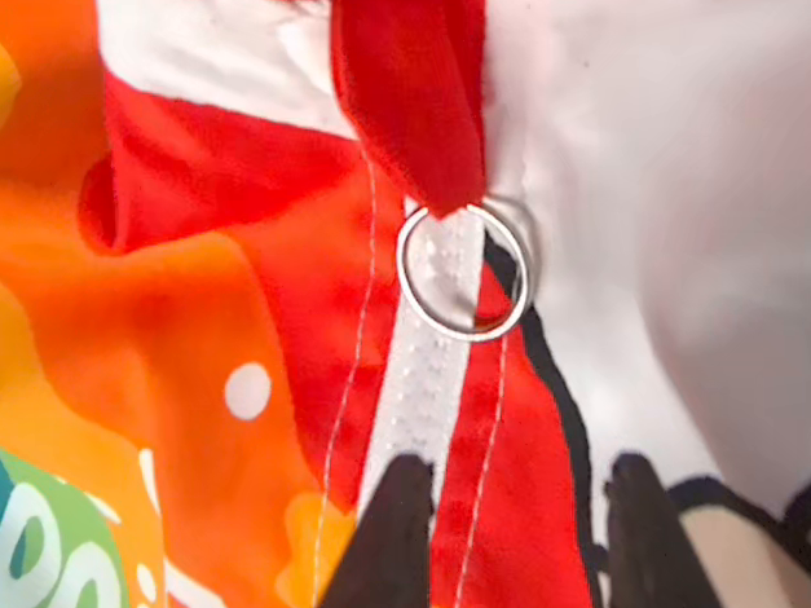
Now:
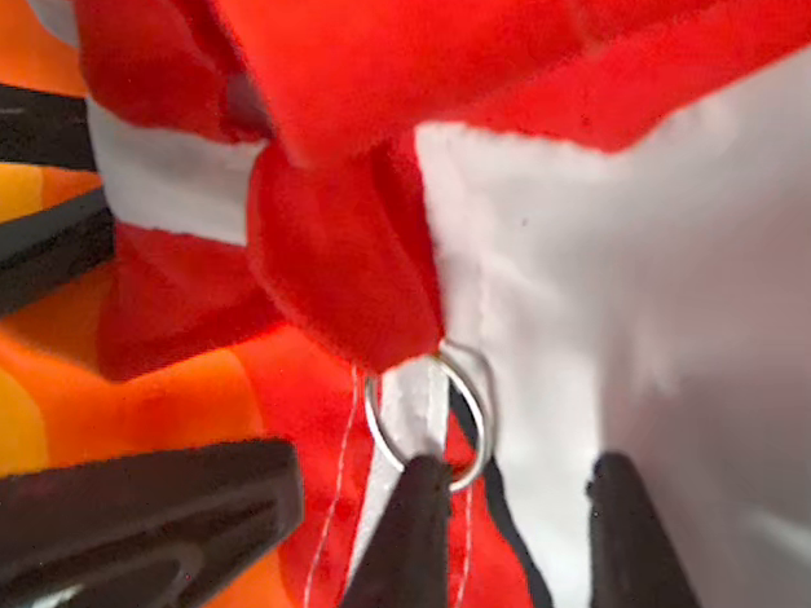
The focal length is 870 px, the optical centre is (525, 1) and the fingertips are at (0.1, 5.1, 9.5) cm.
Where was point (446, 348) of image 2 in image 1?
[489, 201]
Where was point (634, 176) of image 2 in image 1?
[715, 3]
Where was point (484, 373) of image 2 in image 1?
[527, 223]
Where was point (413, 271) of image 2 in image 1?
[469, 113]
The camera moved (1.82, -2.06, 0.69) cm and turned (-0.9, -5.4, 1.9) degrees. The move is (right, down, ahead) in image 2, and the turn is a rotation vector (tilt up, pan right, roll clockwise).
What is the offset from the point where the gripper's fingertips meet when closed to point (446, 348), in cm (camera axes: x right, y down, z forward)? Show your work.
In image 1: (489, 201)
Lens distortion: small
Corrected for the turn = (489, 201) rotated by (0.9, 5.4, -1.9) degrees = (577, 187)
Shift in y = 187 − 348 = -161 px
Pixels from centre = 187 − 1 = 186 px
Depth = (focal length × move down − pixels from centre × move ahead) / shift = (870 × (-2.06) − 186 × 0.69) / (-161) = (-1792.2 − 128.34) / (-161) = -1920.54 / (-161) = 11.9 cm
Right of the camera ≈ -1.1 cm
Down from the camera ≈ 4.4 cm
Offset = (right, down, depth) − fingertips = (-1.1, 4.4, 11.9) − (0.1, 5.1, 9.5) = (-1.2, -0.7, 2.4) cm
Would closing now pinch that exact spot? no
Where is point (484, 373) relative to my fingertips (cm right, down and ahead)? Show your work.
In image 1: (527, 223)
Lens distortion: small
Corrected for the turn = (527, 223) rotated by (0.9, 5.4, -1.9) degrees = (616, 208)
Shift in y = 208 − 373 = -165 px
Pixels from centre = 208 − 1 = 207 px
Depth = (focal length × move down − pixels from centre × move ahead) / shift = (870 × (-2.06) − 207 × 0.69) / (-165) = (-1792.2 − 142.83) / (-165) = -1935.03 / (-165) = 11.7 cm
Right of the camera ≈ -0.6 cm
Down from the camera ≈ 4.7 cm
Offset = (right, down, depth) − fingertips = (-0.6, 4.7, 11.7) − (0.1, 5.1, 9.5) = (-0.7, -0.4, 2.2) cm
Would closing now pinch that exact spot? no
